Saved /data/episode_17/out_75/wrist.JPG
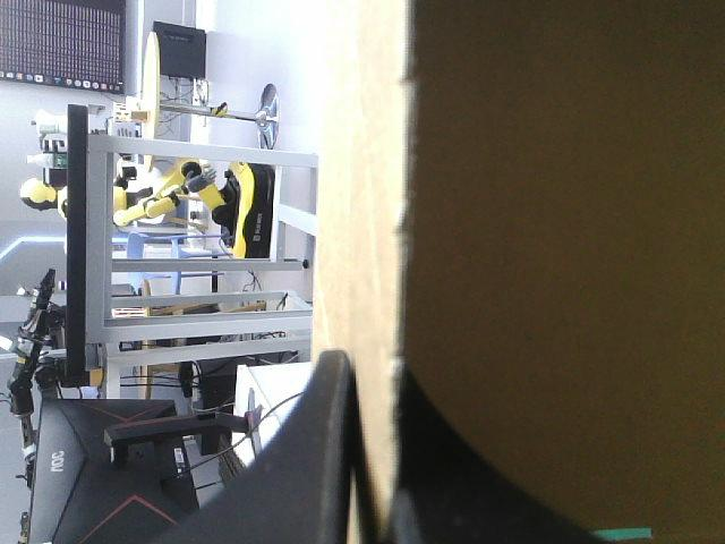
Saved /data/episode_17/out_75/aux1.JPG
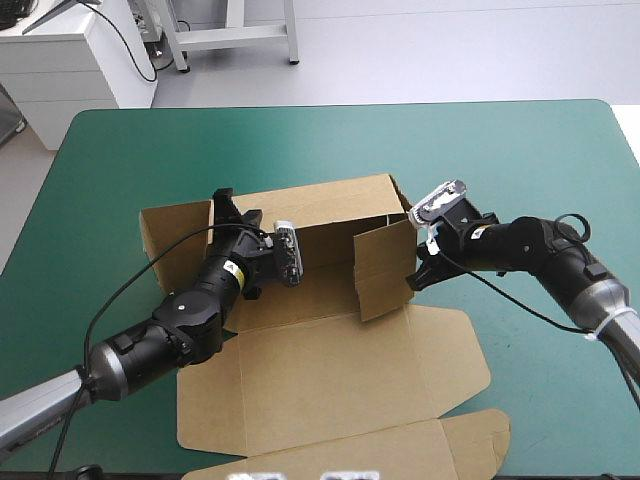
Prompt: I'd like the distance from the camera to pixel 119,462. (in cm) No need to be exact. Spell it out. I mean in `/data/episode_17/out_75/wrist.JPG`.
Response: One hundred forty-seven centimetres.

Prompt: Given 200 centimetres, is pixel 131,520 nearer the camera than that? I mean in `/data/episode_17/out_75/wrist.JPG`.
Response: Yes.

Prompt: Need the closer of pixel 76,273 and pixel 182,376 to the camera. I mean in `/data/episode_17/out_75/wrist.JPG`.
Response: Pixel 76,273.

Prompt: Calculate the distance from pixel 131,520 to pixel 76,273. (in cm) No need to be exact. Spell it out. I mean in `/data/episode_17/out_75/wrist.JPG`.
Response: Sixty-nine centimetres.

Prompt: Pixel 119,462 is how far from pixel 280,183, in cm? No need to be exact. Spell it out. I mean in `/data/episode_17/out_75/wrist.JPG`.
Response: Two hundred centimetres.

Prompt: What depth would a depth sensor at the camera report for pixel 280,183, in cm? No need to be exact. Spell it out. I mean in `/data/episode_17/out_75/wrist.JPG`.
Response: Three hundred twenty-four centimetres.

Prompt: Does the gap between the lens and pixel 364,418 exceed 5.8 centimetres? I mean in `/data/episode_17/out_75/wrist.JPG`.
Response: Yes.

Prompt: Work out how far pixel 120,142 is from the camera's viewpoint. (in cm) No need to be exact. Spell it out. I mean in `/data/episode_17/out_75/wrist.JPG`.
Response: One hundred sixty-two centimetres.

